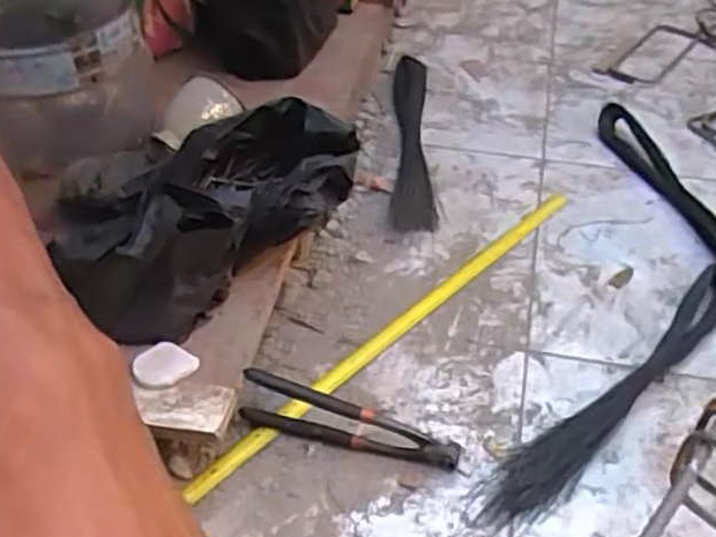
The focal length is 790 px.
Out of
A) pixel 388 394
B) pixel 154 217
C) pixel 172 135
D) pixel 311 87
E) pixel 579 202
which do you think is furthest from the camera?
pixel 311 87

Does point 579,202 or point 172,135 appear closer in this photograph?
point 172,135

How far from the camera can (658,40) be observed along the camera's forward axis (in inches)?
59.92

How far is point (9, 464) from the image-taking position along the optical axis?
0.802 ft

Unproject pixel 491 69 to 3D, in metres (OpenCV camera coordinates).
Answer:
(0.245, -0.365, 1.430)

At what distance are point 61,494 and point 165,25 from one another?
1094mm

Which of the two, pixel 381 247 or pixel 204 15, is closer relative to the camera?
pixel 381 247

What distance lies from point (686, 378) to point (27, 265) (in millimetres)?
785

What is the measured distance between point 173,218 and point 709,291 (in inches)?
25.06

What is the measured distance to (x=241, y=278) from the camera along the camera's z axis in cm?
88.6

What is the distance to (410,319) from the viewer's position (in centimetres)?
95.8

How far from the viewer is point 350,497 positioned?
780mm

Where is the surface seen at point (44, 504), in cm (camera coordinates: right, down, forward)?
(-9.3, 7.0, 24.1)

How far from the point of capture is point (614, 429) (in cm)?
81.6

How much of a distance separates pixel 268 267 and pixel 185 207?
0.160 meters

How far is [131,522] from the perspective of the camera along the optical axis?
0.249 m

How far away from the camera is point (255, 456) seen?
2.658ft

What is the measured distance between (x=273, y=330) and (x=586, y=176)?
0.546 meters

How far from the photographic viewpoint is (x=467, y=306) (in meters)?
0.971

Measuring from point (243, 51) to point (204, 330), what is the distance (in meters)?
0.521

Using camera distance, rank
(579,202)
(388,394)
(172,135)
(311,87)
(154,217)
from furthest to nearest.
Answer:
(311,87)
(579,202)
(172,135)
(388,394)
(154,217)

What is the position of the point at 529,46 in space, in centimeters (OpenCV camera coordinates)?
(33.2, -42.9, 150.4)
